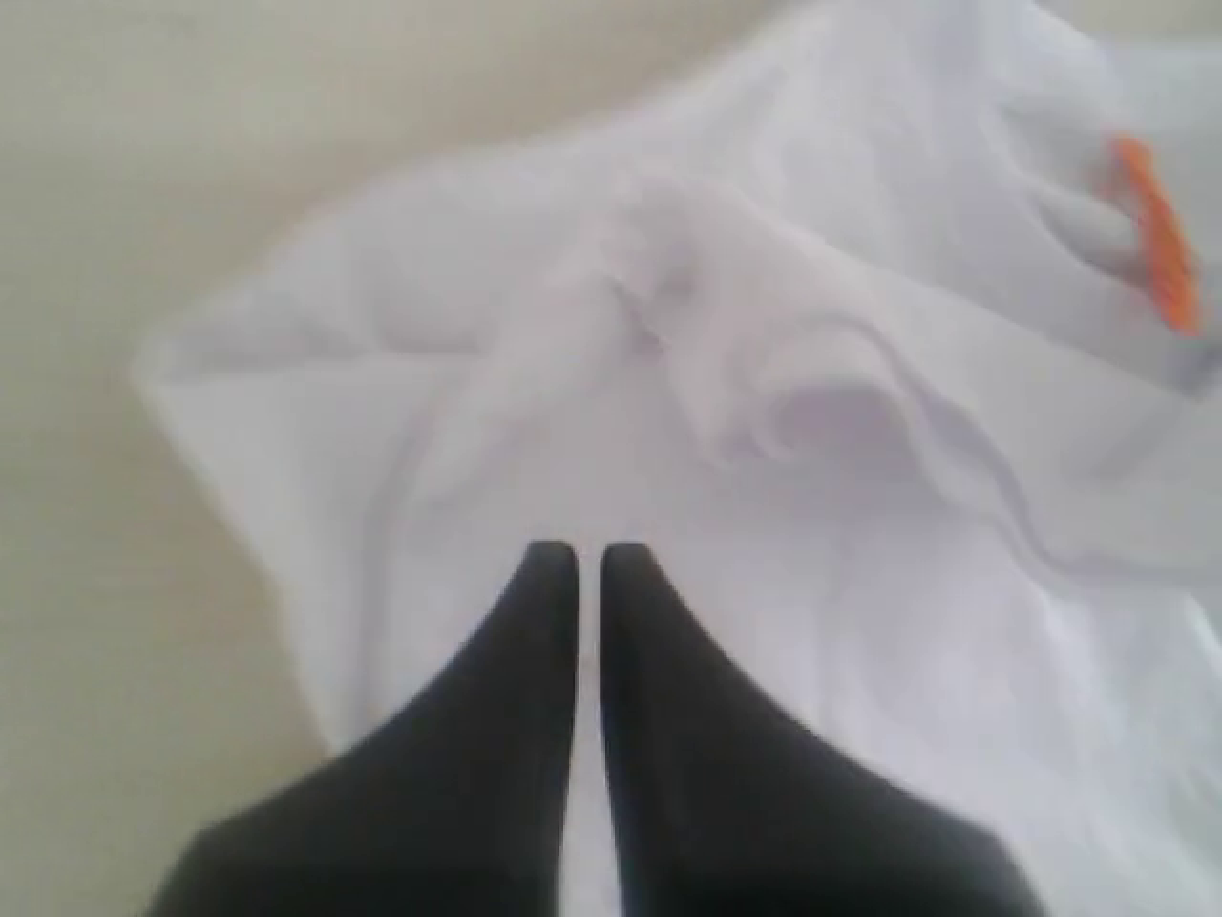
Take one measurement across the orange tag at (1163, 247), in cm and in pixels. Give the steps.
Actual size ≈ 5.0 cm
Endpoints: (1136, 139), (1186, 335)
Size in pixels = √((1186 − 1136)² + (335 − 139)²) = 202 px
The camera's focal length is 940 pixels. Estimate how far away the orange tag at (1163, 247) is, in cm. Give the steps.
Depth = focal length × actual size / size in pixels = 940 × 5.0 / 202 = 23.3 cm
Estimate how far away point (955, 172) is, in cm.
20.8
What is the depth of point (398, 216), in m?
0.172
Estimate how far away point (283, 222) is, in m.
0.166
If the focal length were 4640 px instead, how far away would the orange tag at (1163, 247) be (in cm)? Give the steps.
Depth = focal length × actual size / size in pixels = 4640 × 5.0 / 202 = 114.9 cm
